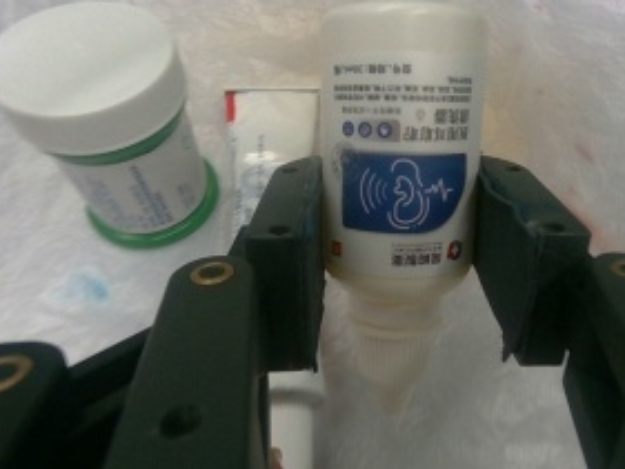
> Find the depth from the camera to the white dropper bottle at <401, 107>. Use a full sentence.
The camera is separated from the white dropper bottle at <401, 107> by 8.4 centimetres.
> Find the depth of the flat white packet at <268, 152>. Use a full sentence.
The camera is separated from the flat white packet at <268, 152> by 15.1 centimetres.
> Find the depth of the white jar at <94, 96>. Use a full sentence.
The camera is separated from the white jar at <94, 96> by 10.9 centimetres.
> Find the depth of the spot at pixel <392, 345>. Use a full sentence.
The camera is separated from the spot at pixel <392, 345> by 10.2 centimetres.
